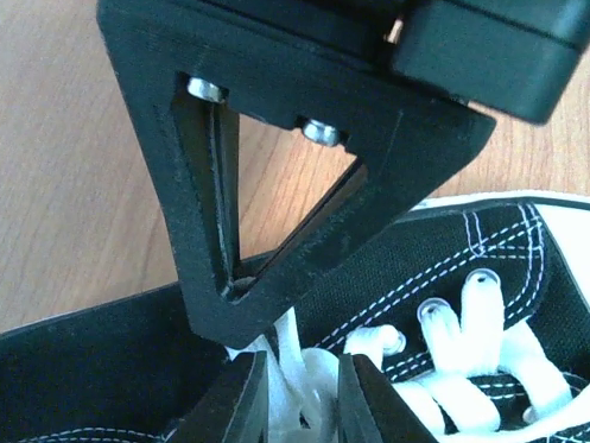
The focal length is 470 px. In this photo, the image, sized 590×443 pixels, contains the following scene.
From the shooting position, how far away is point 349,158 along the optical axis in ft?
0.625

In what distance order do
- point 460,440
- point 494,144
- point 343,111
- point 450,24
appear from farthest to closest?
1. point 494,144
2. point 460,440
3. point 343,111
4. point 450,24

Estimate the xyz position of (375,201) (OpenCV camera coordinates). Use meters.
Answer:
(0.014, -0.004, 0.081)

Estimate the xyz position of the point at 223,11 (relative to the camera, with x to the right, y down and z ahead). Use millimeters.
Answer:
(-10, -31, 68)

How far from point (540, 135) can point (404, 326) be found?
0.112 m

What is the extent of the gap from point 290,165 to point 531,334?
10.8 cm

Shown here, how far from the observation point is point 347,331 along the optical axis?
5.56 inches

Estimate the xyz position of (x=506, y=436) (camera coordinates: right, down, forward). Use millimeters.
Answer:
(51, 52, 111)

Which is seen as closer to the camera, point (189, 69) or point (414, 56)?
point (414, 56)

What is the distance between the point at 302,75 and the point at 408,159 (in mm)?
21

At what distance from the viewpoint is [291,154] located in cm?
19.2

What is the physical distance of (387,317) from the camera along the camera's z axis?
0.140m

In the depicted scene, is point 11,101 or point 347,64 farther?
point 11,101

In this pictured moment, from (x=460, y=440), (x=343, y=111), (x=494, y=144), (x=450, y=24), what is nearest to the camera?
(x=450, y=24)

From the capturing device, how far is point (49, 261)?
18.0 centimetres

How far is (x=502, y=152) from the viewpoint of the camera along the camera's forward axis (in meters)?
0.190

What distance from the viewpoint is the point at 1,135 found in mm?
199

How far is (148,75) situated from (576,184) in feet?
0.574

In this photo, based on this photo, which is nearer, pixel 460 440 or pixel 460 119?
pixel 460 119

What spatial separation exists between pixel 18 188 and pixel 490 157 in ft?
0.640

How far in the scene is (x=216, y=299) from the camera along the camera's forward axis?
106 mm

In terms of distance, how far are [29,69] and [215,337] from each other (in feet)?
0.561

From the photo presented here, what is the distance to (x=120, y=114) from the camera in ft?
0.658
